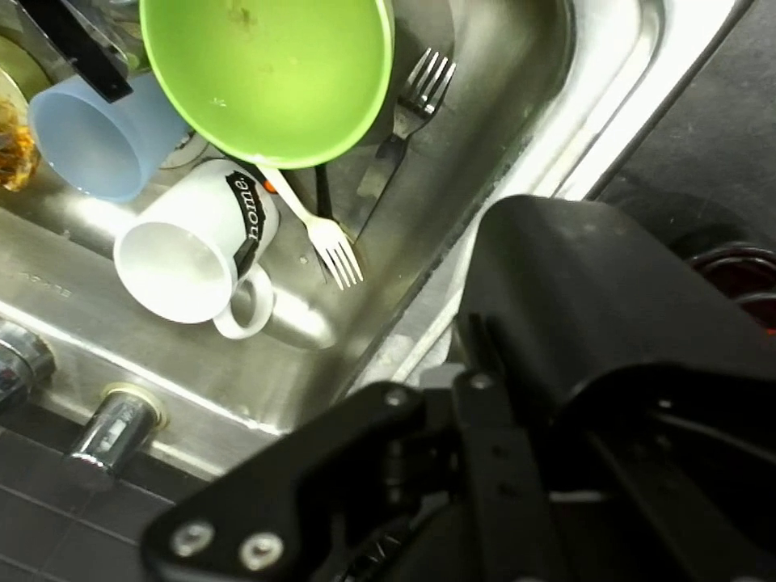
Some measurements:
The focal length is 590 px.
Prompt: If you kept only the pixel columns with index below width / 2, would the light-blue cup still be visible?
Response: yes

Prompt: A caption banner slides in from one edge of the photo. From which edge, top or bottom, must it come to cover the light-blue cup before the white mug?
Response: top

